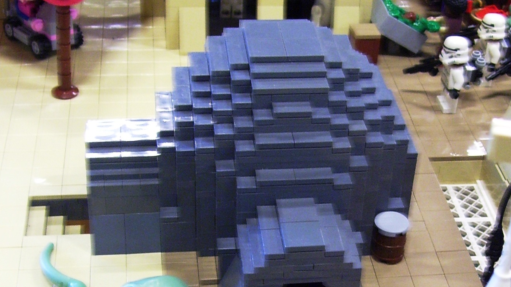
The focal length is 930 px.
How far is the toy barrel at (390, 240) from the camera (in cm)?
44.6
